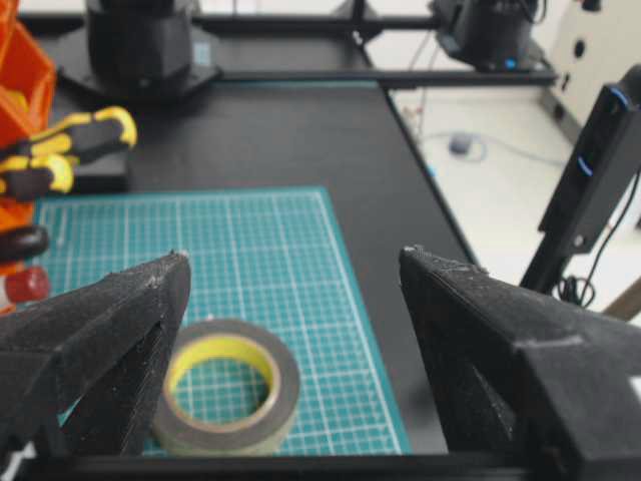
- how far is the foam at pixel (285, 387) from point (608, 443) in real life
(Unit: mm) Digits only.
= 405
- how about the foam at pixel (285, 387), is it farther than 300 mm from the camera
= yes
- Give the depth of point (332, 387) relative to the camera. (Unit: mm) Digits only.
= 507
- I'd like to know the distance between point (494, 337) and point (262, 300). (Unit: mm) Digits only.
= 468
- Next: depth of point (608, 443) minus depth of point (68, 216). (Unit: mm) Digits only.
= -531
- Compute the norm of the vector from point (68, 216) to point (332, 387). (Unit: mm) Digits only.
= 305
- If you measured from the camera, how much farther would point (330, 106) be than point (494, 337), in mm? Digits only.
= 699
